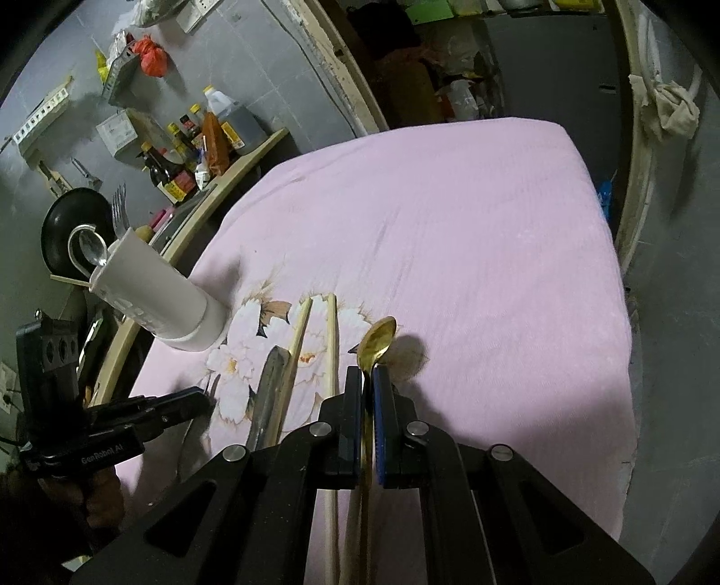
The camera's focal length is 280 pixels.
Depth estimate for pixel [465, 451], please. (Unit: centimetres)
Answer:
approx. 6.9 centimetres
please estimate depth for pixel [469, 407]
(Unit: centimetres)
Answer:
approx. 11.7 centimetres
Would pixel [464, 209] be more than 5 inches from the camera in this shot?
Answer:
yes
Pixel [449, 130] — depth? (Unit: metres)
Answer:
approx. 0.260 metres
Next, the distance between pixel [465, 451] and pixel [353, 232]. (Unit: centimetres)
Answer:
approx. 18.7 centimetres
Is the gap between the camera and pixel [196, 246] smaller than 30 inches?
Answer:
yes
